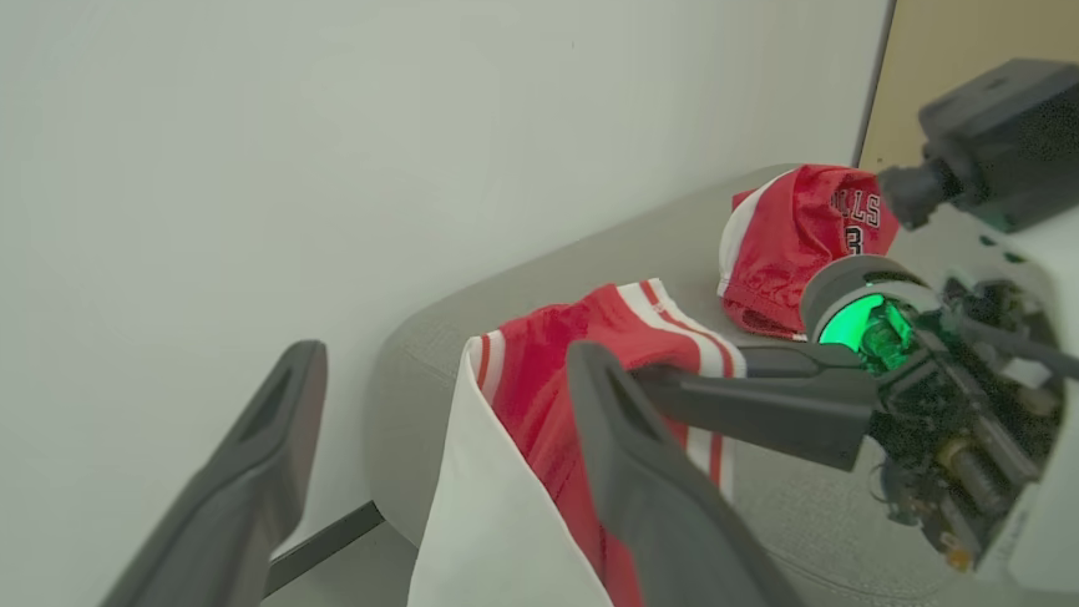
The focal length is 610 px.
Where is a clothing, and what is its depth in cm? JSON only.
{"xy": [811, 219], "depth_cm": 47.9}
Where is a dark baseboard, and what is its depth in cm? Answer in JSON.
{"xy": [356, 519], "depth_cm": 75.8}
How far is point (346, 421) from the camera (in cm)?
69.2
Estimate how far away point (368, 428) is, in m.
0.65
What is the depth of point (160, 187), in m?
0.48
